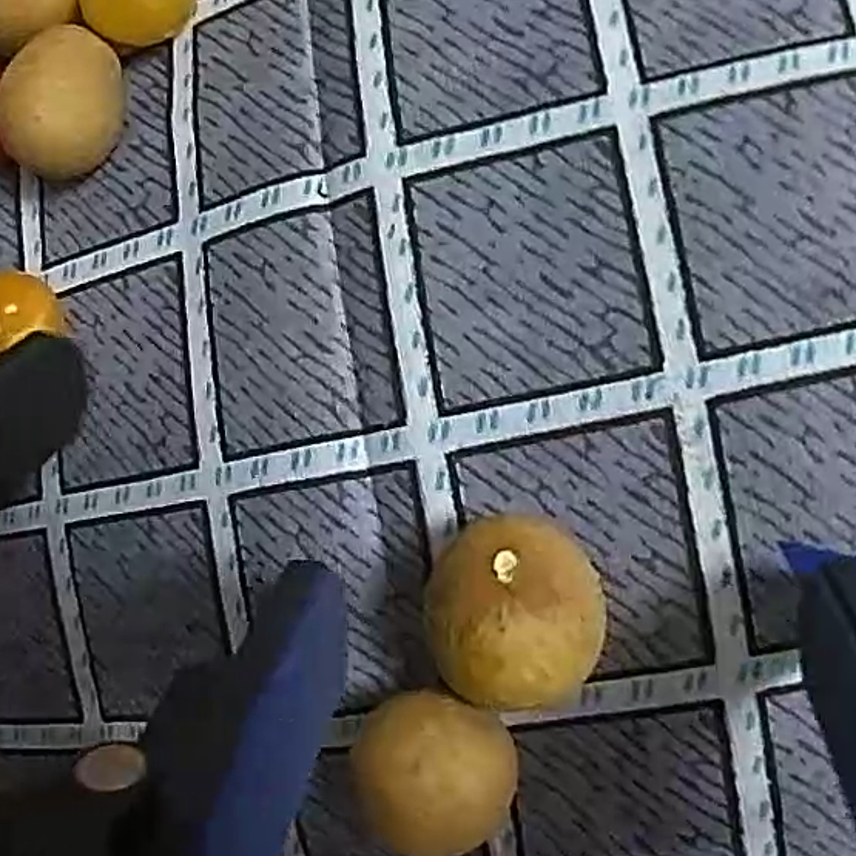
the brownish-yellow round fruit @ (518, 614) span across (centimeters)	2.4
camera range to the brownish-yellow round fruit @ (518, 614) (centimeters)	11.5
